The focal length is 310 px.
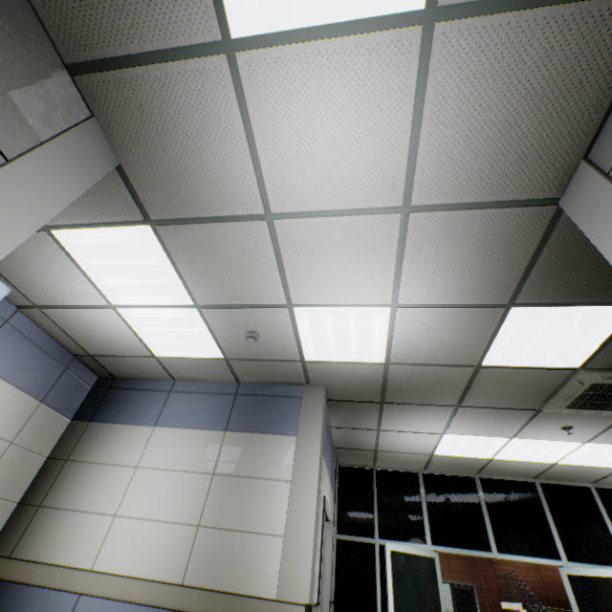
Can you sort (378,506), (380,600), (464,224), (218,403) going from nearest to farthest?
(464,224)
(218,403)
(380,600)
(378,506)

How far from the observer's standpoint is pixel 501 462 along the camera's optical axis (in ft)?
18.0

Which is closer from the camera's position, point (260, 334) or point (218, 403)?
point (260, 334)

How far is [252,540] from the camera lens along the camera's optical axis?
310 cm

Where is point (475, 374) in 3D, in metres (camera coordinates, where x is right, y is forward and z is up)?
(1.99, 3.59, -0.80)

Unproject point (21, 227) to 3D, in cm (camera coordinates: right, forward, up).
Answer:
(-140, 151, 39)

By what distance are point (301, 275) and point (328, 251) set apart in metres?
0.36

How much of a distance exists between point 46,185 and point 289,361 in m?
2.82

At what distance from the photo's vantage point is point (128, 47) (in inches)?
65.2

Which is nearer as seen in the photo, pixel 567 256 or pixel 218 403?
pixel 567 256

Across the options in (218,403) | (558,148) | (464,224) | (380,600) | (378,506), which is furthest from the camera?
(378,506)

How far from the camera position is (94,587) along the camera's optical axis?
2955 millimetres

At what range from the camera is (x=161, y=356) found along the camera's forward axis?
13.3ft

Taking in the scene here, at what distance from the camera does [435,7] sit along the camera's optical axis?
4.68 feet

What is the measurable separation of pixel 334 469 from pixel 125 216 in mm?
5720

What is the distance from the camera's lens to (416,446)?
17.7ft

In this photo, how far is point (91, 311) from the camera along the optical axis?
349 centimetres

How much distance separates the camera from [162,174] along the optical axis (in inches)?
85.6

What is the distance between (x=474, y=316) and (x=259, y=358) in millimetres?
2429

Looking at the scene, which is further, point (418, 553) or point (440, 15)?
point (418, 553)

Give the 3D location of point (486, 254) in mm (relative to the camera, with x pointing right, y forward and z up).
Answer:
(1392, 2363, 395)

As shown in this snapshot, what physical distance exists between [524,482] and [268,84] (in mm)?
7712

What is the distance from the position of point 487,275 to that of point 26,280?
4.48m
